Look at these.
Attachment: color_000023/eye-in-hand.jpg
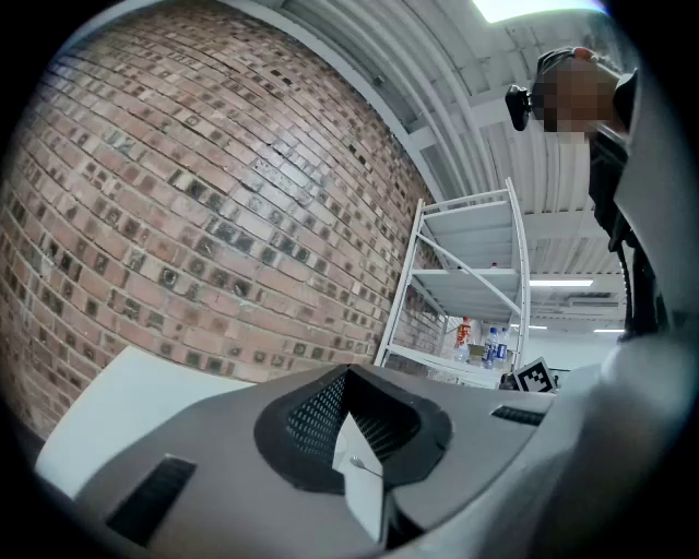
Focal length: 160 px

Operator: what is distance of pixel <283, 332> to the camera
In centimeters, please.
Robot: 51.1 centimetres
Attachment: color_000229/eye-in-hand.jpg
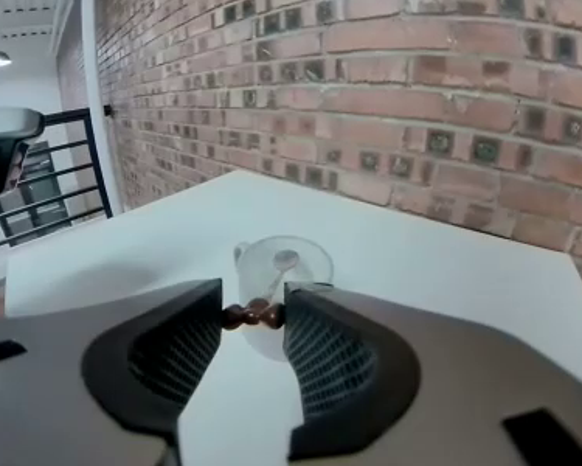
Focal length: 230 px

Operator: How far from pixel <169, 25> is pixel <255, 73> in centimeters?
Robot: 50.0 centimetres
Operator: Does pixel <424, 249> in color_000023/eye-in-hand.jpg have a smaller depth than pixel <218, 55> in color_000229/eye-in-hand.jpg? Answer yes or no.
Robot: no
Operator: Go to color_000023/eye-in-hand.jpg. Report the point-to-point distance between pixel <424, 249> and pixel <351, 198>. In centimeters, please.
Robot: 78.1 centimetres
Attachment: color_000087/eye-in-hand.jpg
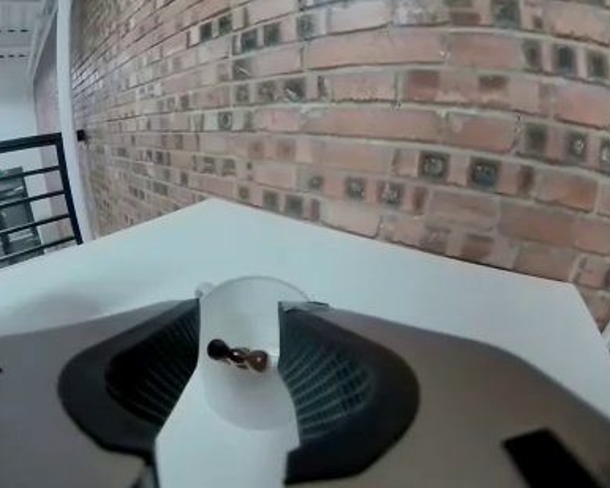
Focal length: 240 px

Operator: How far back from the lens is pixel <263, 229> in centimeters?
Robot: 48.0 centimetres
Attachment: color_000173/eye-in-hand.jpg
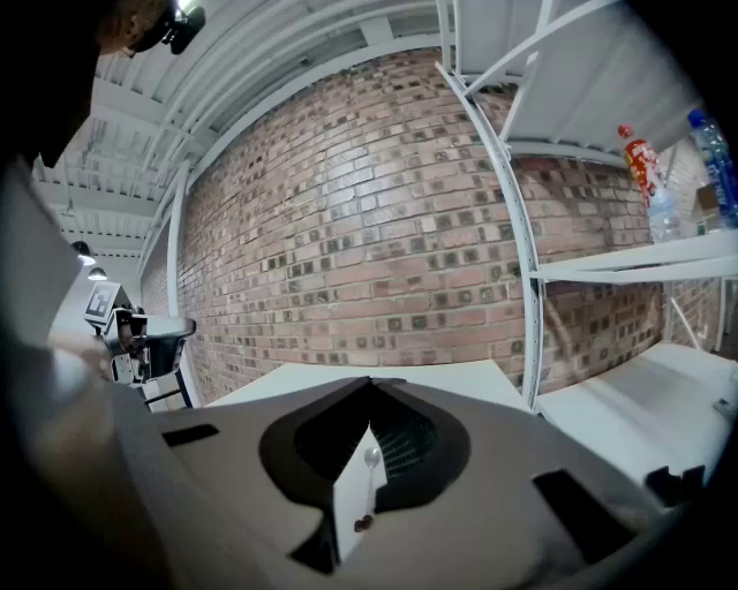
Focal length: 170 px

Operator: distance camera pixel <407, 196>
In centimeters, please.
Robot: 53.7 centimetres
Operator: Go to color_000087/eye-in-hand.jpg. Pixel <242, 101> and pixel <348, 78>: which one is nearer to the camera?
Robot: pixel <348, 78>
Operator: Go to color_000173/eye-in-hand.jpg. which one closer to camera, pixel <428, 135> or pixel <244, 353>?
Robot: pixel <428, 135>
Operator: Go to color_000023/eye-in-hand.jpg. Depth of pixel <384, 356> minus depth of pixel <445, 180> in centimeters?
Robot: -60.4 centimetres
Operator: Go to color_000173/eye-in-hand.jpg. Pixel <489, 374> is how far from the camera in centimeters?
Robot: 39.6 centimetres
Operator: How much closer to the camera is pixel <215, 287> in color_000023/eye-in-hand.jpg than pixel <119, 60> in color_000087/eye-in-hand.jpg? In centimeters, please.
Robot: 22.2 centimetres
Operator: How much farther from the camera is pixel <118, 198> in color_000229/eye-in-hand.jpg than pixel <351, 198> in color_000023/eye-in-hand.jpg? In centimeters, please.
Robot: 68.2 centimetres
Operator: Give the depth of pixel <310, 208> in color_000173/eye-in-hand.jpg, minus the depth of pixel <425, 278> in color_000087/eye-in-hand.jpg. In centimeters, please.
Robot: 28.9 centimetres
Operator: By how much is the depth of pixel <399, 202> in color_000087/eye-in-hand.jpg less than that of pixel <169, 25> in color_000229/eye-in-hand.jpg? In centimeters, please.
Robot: 14.0 centimetres
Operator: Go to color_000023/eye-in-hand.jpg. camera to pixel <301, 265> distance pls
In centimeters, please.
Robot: 55.7 centimetres
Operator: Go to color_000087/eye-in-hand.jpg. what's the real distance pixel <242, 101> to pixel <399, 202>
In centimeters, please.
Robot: 39.3 centimetres
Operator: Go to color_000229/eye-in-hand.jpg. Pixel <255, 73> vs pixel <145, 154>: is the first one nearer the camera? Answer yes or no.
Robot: yes
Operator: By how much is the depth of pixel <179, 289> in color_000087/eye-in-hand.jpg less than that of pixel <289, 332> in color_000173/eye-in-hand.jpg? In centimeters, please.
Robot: 41.1 centimetres
